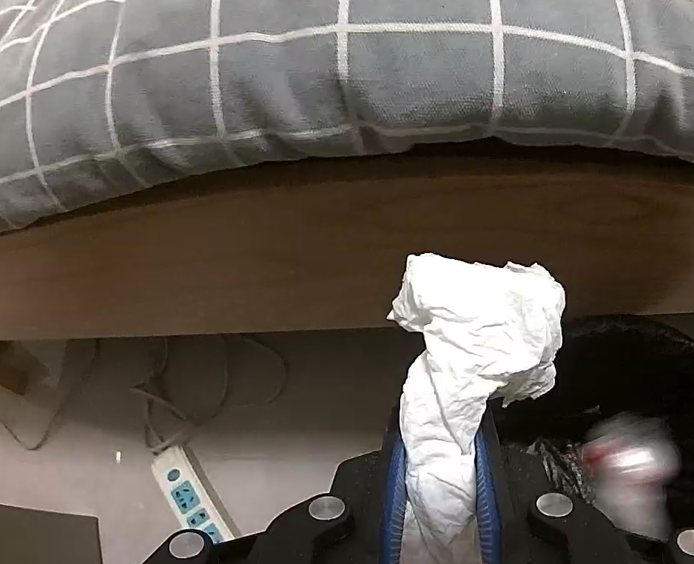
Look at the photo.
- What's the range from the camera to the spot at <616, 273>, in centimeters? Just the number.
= 26.0
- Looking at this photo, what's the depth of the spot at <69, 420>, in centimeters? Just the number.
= 62.7
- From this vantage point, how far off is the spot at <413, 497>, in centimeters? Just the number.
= 9.4
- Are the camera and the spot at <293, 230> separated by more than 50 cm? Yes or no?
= no
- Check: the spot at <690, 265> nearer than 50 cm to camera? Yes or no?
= yes
